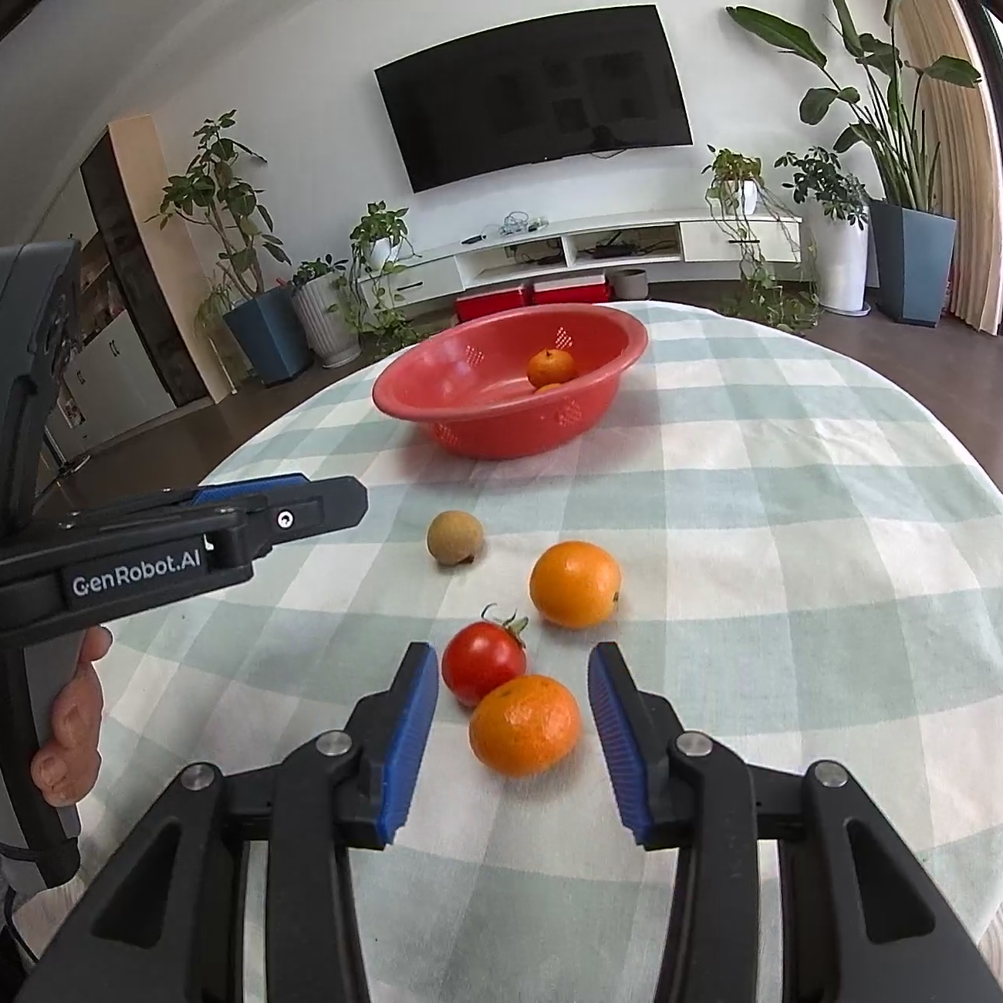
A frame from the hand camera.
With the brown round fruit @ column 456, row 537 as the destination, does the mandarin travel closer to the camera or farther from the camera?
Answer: farther
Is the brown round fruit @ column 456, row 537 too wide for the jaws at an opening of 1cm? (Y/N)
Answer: Y
